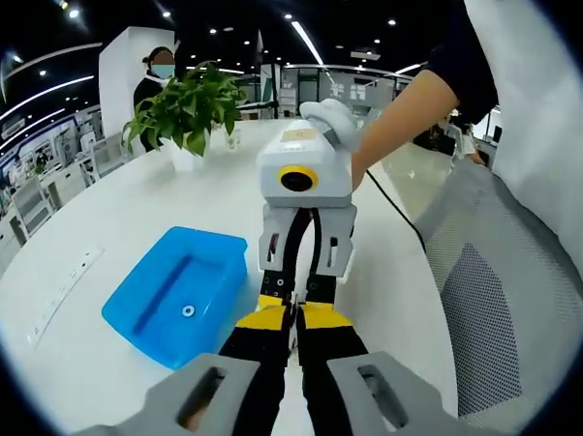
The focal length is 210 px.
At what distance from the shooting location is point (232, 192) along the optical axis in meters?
0.454

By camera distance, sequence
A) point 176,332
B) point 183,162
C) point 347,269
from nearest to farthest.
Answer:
point 347,269 < point 176,332 < point 183,162

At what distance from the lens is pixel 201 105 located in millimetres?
454

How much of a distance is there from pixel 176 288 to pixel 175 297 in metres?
0.015

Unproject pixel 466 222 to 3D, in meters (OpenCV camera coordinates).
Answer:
(0.278, 0.009, 0.237)

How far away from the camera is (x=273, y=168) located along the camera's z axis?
0.138m

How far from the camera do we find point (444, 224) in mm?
284

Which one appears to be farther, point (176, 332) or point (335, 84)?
point (335, 84)

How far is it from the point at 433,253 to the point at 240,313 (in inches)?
12.57

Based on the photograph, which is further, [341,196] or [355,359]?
[341,196]

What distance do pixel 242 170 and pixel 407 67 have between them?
6.504 meters

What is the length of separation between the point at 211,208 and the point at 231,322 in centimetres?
25.9

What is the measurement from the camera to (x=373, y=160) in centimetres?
22.6

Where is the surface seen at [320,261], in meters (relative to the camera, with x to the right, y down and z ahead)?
(0.023, 0.035, 0.159)

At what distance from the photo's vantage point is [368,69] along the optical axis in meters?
4.373

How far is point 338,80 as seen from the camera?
4.695 metres

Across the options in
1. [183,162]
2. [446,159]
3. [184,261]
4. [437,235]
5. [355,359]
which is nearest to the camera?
[355,359]

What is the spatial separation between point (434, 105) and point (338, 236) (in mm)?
211

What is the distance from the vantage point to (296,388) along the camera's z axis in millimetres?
137

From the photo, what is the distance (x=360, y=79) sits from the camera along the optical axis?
15.021 ft

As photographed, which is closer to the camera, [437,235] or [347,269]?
[347,269]

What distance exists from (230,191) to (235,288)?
0.283m

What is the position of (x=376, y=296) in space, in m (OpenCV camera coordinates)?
(0.103, 0.096, 0.222)
